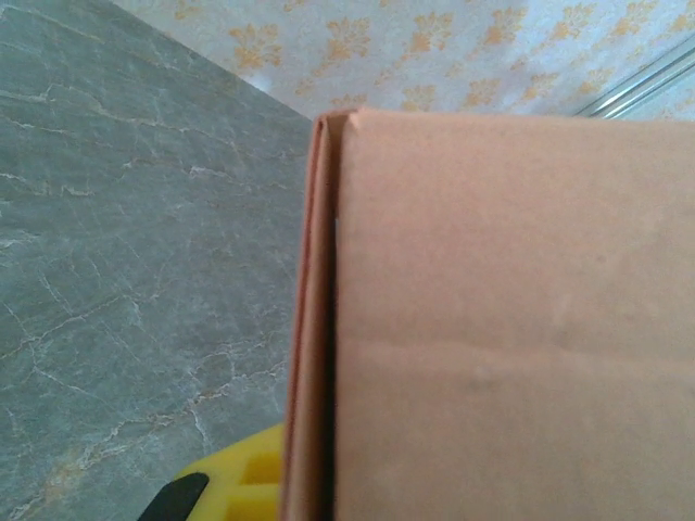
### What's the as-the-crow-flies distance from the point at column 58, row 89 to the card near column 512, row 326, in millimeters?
Close to 301 mm.

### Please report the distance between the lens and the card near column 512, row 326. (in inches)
About 1.7 in from the camera.

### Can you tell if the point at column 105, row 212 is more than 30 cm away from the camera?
No

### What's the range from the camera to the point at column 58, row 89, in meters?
Roughly 0.252 m.

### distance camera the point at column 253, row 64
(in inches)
The camera is 16.7 in from the point at column 253, row 64.

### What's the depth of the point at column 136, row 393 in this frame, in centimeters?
Looks like 19.8 cm.

